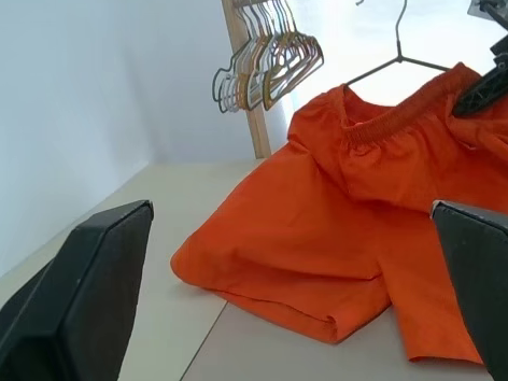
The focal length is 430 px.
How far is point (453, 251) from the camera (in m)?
0.096
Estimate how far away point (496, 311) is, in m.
0.079
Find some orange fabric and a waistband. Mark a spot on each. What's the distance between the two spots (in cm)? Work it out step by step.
Orange fabric: at (322, 240), depth ≈ 45.0 cm
Waistband: at (453, 82), depth ≈ 42.6 cm
Difference across the image ≈ 20.9 cm
Depth difference = 45.0 - 42.6 = 2.4 cm
Total distance = √(difference across the image² + depth difference²) = √(20.9² + 2.4²) = 21.0 cm
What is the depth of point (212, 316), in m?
0.456
